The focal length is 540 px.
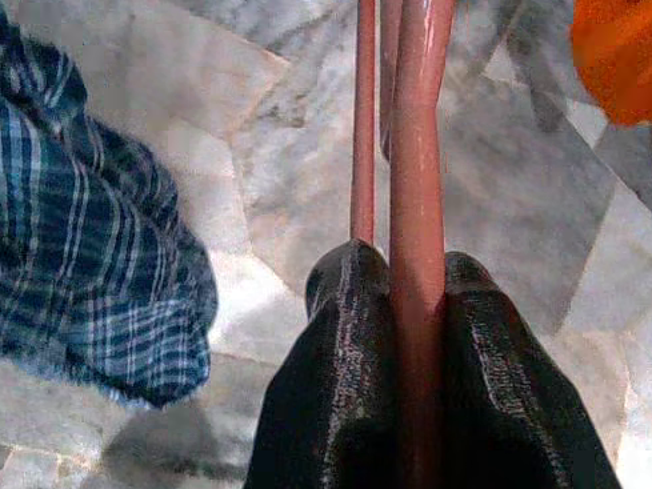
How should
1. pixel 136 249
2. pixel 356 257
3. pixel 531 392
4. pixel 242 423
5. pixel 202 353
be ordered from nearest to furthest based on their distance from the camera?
pixel 531 392, pixel 356 257, pixel 136 249, pixel 202 353, pixel 242 423

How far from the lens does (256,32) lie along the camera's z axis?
3.286 feet

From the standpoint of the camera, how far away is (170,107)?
922 mm

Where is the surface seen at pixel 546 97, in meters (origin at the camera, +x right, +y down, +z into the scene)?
(0.408, -0.272, 0.984)

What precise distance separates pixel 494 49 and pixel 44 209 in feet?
3.25

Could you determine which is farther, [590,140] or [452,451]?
[590,140]

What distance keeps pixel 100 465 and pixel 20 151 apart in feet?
2.00

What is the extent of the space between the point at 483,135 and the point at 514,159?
0.223 feet

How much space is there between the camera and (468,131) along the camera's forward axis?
0.94m

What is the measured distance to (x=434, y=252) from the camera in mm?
79

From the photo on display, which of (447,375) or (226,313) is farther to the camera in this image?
(226,313)

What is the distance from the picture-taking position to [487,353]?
0.211 ft

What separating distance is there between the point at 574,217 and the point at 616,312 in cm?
16.9

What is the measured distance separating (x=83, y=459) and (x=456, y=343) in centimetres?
74.8

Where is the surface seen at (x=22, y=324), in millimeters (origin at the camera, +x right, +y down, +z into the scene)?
(-129, 34, 237)

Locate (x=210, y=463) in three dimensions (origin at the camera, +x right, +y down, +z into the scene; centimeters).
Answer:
(-14.8, 28.1, 70.0)

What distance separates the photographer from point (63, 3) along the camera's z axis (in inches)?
39.65

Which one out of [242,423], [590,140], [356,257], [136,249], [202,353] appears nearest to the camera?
[356,257]

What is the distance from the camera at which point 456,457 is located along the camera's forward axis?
0.210ft

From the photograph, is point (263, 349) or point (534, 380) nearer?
point (534, 380)

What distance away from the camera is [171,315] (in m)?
0.30

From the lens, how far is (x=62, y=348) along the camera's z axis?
267mm

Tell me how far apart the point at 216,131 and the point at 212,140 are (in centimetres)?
1.9
